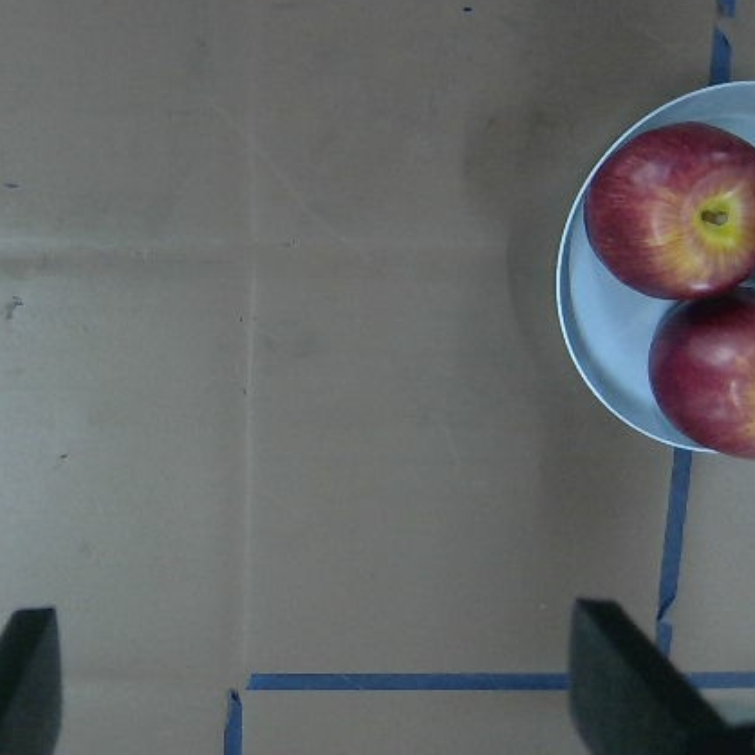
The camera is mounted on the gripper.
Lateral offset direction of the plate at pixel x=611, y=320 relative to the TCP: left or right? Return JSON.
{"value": "right"}
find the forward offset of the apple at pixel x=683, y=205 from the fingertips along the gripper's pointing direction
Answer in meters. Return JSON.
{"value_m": 0.200}
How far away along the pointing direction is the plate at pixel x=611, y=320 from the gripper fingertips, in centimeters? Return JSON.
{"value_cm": 26.4}
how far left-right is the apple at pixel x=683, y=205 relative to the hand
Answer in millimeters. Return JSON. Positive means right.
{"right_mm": 171}
